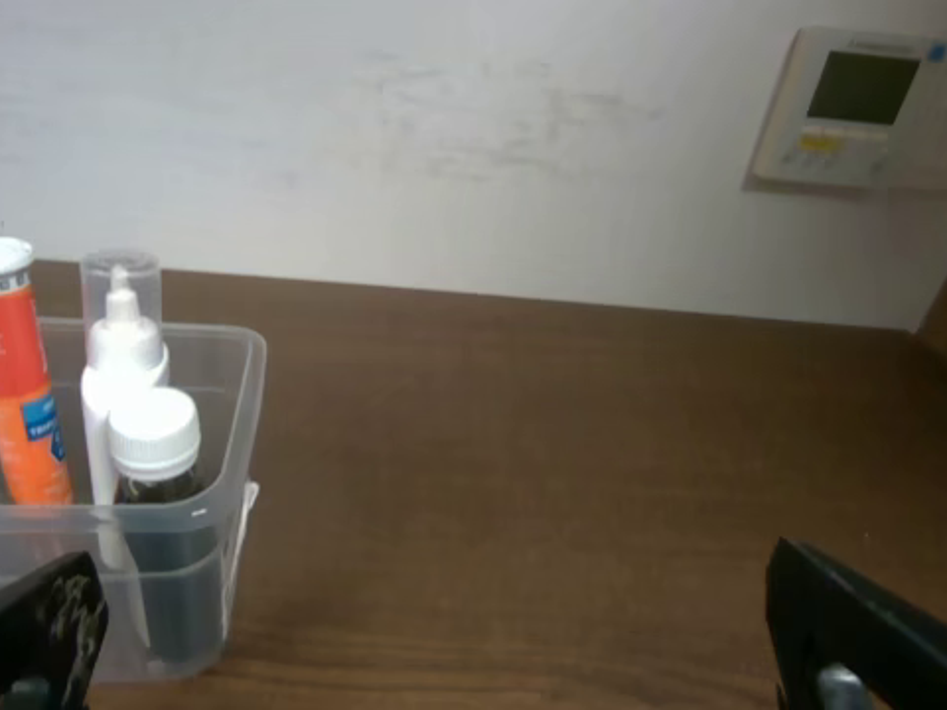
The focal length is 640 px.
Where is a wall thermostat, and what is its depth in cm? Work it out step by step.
Pixel: (859, 87)
Edge pixels: (774, 101), (922, 116)
Span in the image = sqrt((922 - 774)^2 + (116 - 101)^2) = 149 px
Physical span: about 13.1 cm
Distance = focal length * physical span / span in the image = 640 * 13.1 / 149 = 56.3 cm
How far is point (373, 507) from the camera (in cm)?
35.0
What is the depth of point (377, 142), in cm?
56.1
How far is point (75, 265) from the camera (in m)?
0.60
